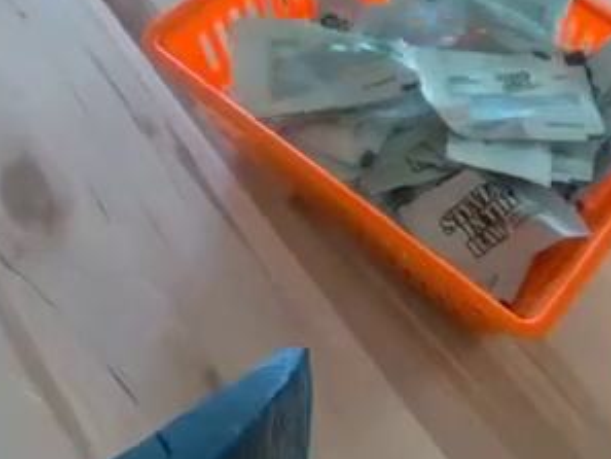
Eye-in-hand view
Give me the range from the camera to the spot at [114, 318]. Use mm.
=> 242
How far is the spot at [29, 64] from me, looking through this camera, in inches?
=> 11.5
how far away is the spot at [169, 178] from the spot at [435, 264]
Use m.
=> 0.124
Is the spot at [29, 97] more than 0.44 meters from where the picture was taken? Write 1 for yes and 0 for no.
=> 0
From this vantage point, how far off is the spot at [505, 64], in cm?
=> 22.7
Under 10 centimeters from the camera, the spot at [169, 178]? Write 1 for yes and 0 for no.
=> 0
